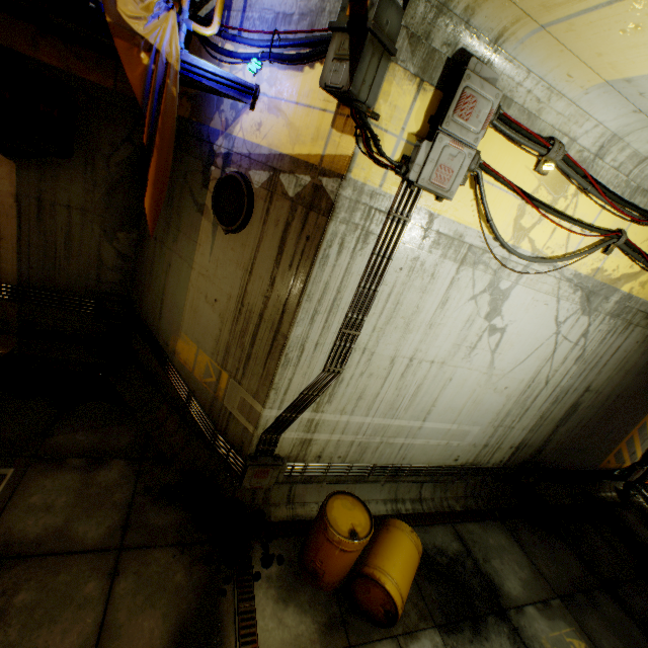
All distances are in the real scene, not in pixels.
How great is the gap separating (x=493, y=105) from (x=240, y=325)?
4102mm

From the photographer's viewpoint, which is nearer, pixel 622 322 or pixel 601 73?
pixel 601 73

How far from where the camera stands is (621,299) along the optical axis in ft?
19.2

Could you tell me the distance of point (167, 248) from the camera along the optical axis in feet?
18.9

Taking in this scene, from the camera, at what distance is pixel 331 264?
13.1ft

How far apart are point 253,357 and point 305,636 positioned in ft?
12.2

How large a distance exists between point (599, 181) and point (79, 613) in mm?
8445

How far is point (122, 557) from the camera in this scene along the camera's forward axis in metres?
4.32

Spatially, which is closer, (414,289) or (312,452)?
(414,289)

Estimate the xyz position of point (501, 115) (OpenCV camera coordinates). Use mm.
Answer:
(1984, -2323, 3617)

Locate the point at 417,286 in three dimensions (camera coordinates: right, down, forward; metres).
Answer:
(1.30, -0.53, 4.49)

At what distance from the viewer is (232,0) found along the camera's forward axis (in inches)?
165

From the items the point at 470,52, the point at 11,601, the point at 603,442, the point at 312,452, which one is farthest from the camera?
the point at 603,442

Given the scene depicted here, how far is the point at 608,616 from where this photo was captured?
6.10 metres

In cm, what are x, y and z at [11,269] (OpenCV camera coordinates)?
(-582, -101, 604)

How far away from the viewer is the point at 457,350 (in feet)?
17.5

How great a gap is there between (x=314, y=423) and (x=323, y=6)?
529cm

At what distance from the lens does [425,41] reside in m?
3.14

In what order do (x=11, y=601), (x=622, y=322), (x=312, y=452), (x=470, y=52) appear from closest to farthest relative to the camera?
(x=470, y=52) → (x=11, y=601) → (x=312, y=452) → (x=622, y=322)

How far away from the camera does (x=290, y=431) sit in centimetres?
515

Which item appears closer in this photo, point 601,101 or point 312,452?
point 601,101

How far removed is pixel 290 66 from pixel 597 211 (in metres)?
4.71

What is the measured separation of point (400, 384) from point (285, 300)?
2.43 meters
